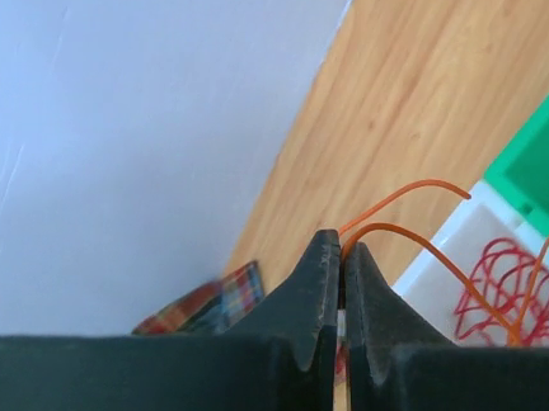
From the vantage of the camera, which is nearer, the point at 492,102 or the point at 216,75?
the point at 492,102

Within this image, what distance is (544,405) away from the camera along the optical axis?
31mm

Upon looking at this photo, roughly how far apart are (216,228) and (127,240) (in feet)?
0.305

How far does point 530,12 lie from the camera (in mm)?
382

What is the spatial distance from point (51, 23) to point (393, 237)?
0.307 metres

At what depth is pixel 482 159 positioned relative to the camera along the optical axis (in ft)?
1.309

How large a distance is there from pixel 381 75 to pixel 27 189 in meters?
0.313

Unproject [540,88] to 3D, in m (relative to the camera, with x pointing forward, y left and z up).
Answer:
(0.369, -0.191, 0.084)

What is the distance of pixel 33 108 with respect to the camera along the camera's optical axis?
43.7cm

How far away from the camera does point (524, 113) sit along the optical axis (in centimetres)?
37.8

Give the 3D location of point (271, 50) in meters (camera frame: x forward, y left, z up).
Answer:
(0.514, 0.002, 0.146)

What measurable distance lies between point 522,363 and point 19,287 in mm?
537

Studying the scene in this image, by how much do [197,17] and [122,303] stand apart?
0.971ft

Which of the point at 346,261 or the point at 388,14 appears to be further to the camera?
the point at 388,14

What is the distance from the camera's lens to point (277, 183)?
575mm

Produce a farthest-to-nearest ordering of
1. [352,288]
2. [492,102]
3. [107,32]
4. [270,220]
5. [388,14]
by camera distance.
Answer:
[270,220] → [388,14] → [107,32] → [492,102] → [352,288]

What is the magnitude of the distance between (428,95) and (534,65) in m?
0.092

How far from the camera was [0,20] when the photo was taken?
395 millimetres

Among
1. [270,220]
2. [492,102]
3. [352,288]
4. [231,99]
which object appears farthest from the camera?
[270,220]

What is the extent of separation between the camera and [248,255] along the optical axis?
59.5 cm

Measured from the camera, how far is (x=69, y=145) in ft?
1.532

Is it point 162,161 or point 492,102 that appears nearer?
point 492,102

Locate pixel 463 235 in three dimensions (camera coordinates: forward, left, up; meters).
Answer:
(0.323, -0.115, -0.018)
